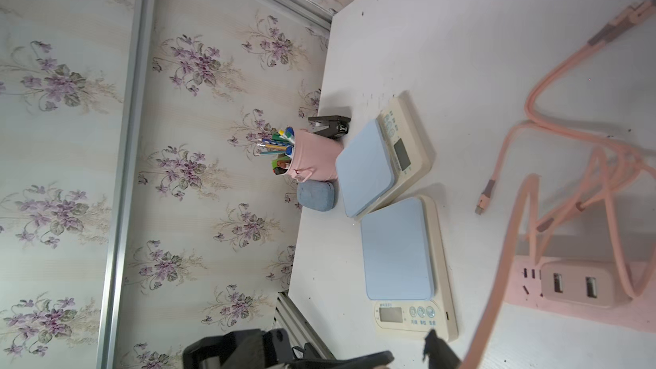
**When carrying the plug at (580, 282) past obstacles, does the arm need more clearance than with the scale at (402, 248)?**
No

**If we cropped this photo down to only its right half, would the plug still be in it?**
Yes

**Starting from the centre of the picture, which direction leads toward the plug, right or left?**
Right

